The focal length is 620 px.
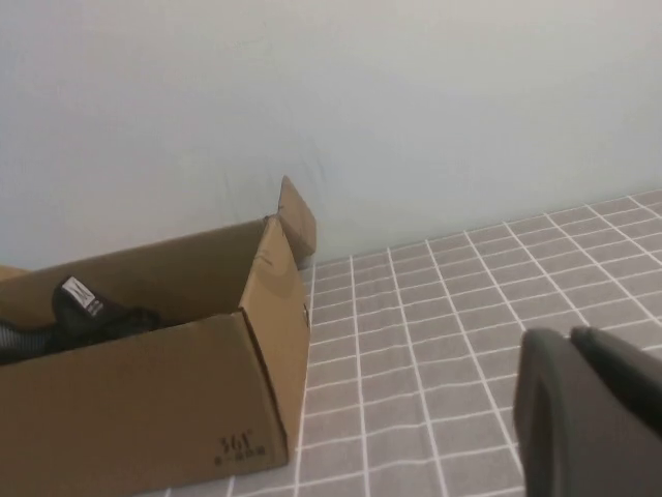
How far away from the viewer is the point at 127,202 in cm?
78.2

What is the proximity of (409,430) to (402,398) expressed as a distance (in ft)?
0.131

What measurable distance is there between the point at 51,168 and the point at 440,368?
54.0 cm

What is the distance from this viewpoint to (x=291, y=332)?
20.51 inches

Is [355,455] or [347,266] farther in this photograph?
[347,266]

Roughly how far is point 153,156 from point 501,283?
0.432 metres

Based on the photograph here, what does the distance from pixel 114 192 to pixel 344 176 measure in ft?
0.943

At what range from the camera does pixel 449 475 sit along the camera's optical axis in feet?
1.291

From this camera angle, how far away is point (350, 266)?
0.757 m

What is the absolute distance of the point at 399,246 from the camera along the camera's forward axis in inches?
30.66

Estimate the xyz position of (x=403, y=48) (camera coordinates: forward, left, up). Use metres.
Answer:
(0.694, -0.090, 0.230)

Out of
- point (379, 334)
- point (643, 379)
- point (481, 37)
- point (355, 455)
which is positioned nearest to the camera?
point (643, 379)

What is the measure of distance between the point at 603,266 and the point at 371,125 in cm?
29.6

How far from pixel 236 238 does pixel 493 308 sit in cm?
24.9

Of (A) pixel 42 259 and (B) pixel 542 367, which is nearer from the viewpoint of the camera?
(B) pixel 542 367

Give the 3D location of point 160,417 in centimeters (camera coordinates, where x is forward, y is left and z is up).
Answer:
(42.0, 10.8, -10.9)

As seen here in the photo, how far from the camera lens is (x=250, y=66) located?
2.331ft

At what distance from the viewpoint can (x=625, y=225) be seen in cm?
67.6

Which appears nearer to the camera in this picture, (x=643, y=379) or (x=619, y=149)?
(x=643, y=379)

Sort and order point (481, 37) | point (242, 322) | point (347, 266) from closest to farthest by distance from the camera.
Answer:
point (242, 322), point (481, 37), point (347, 266)

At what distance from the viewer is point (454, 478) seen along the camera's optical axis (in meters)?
0.391

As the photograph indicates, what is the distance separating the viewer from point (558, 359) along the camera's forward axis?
0.103m

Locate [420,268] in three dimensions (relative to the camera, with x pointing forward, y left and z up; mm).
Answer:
(703, -111, -15)
